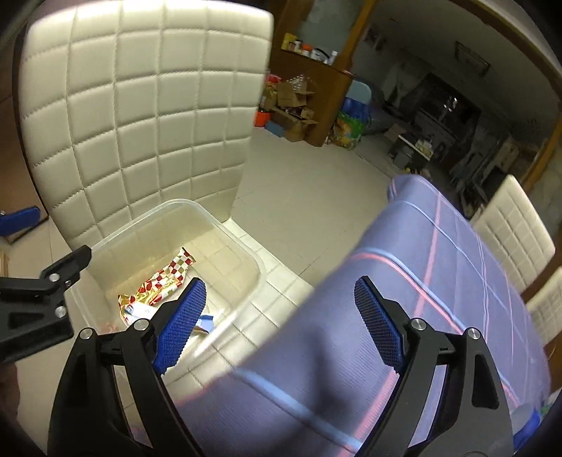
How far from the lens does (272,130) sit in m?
2.06

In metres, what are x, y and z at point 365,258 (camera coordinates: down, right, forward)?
(0.034, 0.087, 0.210)

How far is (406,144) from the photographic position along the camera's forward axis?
2.56 metres

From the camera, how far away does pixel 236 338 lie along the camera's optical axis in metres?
0.38

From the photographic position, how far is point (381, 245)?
223mm

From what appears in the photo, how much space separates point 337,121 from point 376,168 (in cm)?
72.3

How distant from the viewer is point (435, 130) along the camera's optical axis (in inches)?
161.18

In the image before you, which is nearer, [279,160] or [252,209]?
[252,209]

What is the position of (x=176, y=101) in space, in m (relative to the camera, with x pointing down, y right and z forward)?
(-0.175, -0.146, 0.243)

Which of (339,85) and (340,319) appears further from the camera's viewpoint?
(339,85)

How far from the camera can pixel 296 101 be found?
1810mm

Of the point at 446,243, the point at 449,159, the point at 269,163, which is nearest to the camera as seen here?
the point at 446,243

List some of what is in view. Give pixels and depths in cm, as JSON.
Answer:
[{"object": "purple plaid tablecloth", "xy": [439, 281], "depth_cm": 20.4}, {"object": "bin", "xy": [169, 214], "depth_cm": 35.0}]

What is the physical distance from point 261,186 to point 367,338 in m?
1.37

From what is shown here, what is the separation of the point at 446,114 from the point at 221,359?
20.377 feet

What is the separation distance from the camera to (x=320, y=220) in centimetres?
140.7

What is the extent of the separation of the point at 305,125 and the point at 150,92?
198.2 centimetres

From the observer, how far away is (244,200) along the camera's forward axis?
1.32m
